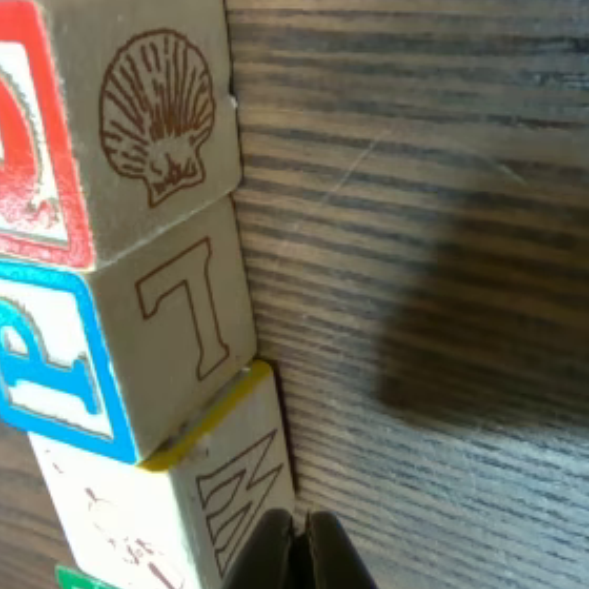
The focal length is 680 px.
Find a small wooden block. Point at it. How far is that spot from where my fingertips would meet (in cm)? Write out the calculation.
Where the fingertips would meet: at (295, 548), depth ≈ 9.5 cm
Small wooden block: at (160, 518), depth ≈ 10.2 cm
Forward = object depth - fingertip depth = 10.2 - 9.5 = 0.7 cm
Right of the fingertips ≈ -2.0 cm
Down from the fingertips ≈ -0.2 cm
Total distance = √(forward² + right² + down²) = √(0.7² + (-2.0)² + (-0.2)²) = 2.1 cm
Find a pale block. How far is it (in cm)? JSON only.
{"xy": [108, 346], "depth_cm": 8.4}
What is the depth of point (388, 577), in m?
0.124
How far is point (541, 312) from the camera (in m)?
0.086
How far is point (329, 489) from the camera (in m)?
0.121
